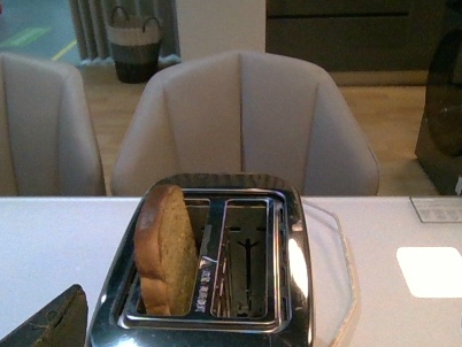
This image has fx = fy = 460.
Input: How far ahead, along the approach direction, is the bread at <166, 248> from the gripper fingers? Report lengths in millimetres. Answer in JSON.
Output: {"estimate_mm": 192}
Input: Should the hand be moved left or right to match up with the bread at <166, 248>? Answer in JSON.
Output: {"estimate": "left"}
